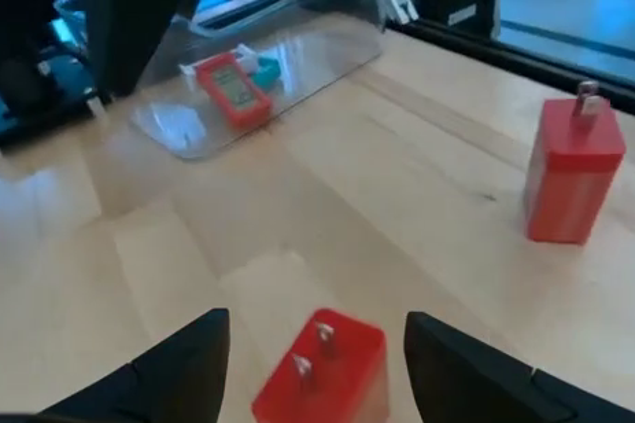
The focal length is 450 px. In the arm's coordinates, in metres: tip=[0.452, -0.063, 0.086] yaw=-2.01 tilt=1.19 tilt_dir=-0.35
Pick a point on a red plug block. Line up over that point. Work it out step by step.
Red plug block: at (579, 150)
Spot straight below the gripper: (334, 402)
Gap right in the image: about 0.116 m
Gap up in the image: about 0.102 m
Image right, in the arm's axes = (cos(yaw), sin(yaw)) = (cos(-2.01), sin(-2.01)) = (-0.425, -0.905)
Image up, in the arm's axes = (-sin(yaw), cos(yaw)) = (0.905, -0.425)
Move = gap right * image right + gap up * image up = 0.116 * (-0.425, -0.905) + 0.102 * (0.905, -0.425) = (0.043, -0.148) m
Target = tip + move = (0.452, -0.063) + (0.043, -0.148) = (0.495, -0.211) m
Length of the move = sqrt(0.043^2 + (-0.148)^2) = 0.154 m
Lined up before the move (within 0.02 m)? 0.154 >= 0.02, so no
